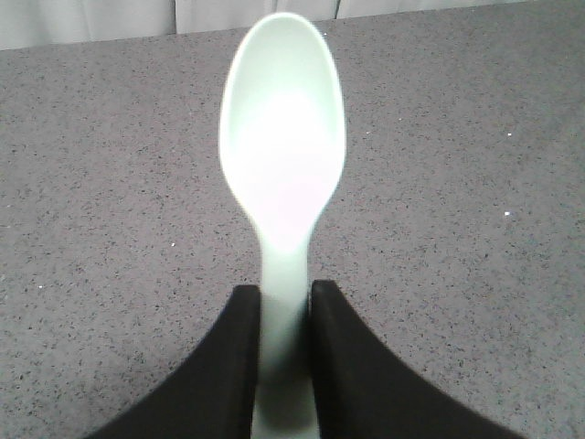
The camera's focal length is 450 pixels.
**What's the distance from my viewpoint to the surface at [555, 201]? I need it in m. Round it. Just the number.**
0.50

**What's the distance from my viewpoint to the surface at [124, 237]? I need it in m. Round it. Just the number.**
0.42

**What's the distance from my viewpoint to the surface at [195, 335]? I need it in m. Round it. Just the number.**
0.38

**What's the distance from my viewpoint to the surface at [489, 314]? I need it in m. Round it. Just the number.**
0.42

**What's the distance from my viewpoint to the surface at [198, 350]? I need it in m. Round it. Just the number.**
0.08

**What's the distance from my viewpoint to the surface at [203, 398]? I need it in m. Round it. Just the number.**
0.07

